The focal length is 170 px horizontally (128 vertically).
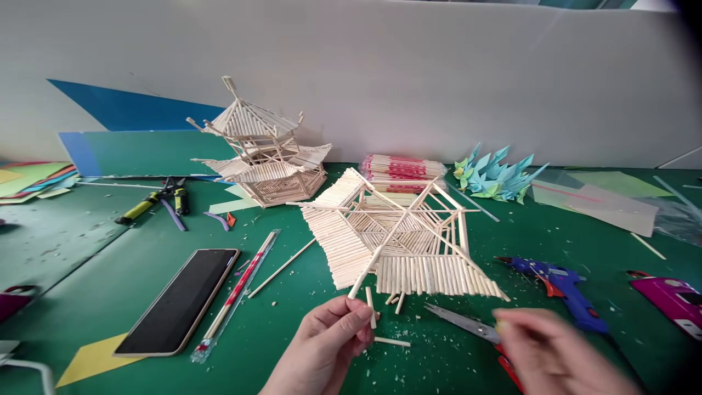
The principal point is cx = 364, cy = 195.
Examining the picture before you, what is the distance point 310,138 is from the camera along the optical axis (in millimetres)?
465

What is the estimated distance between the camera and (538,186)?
51.4 centimetres

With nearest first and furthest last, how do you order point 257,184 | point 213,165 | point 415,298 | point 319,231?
point 319,231
point 415,298
point 213,165
point 257,184

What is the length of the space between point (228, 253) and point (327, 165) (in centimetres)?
39.9

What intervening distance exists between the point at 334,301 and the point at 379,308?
0.119m

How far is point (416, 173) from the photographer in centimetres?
45.8

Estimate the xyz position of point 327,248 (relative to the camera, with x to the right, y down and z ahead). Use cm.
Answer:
(-4.5, 8.6, 21.2)

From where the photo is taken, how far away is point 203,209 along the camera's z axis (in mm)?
400

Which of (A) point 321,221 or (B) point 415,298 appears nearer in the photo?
(A) point 321,221

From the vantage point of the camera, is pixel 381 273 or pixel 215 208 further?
pixel 215 208

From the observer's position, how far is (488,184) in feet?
1.451

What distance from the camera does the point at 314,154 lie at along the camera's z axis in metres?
0.403

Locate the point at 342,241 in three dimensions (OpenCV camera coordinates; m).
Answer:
(-0.027, 0.077, 0.217)

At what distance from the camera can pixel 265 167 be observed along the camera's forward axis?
13.65 inches

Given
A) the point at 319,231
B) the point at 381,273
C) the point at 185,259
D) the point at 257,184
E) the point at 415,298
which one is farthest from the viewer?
the point at 257,184

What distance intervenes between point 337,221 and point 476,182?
416mm

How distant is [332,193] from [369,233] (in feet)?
0.455

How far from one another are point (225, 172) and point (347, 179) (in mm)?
244

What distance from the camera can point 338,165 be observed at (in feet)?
1.886

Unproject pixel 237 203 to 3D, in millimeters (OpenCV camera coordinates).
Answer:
(-306, 26, 417)

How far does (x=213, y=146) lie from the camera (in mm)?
508

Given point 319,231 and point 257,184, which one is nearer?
point 319,231

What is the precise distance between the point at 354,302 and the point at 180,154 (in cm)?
66.9
